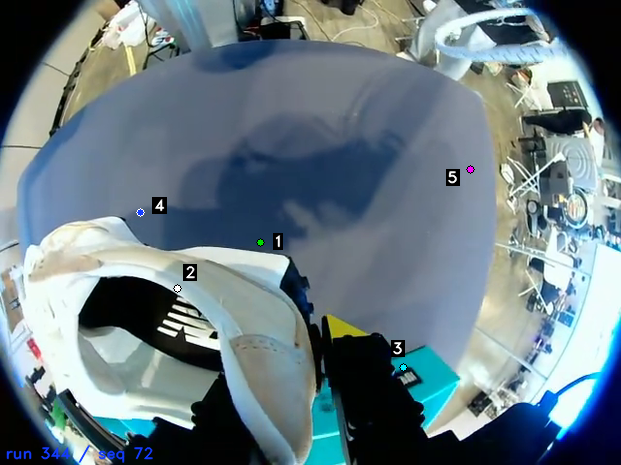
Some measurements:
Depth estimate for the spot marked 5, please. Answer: 330 millimeters
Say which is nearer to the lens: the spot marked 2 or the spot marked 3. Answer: The spot marked 2
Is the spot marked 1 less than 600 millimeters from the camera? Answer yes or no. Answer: Yes
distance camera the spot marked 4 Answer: 241 millimeters
